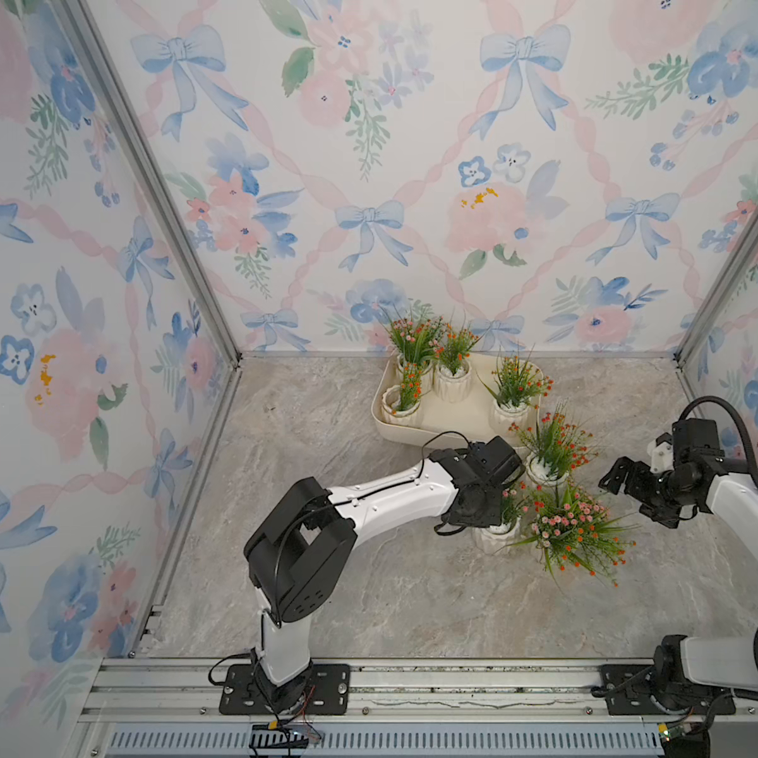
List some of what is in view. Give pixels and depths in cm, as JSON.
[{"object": "large pink flowered potted plant", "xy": [573, 530], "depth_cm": 76.3}, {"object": "pink flowered potted gypsophila", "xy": [413, 340], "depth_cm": 104.2}, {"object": "orange flowered potted gypsophila", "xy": [405, 397], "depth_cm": 102.9}]
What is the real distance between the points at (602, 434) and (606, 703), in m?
0.538
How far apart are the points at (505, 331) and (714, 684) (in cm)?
84.3
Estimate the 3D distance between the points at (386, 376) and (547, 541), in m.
0.524
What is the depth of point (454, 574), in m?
0.879
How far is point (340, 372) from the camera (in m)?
1.202
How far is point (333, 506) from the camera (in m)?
0.500
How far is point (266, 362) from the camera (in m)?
1.225
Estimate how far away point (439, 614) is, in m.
0.837
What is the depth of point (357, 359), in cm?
122.8
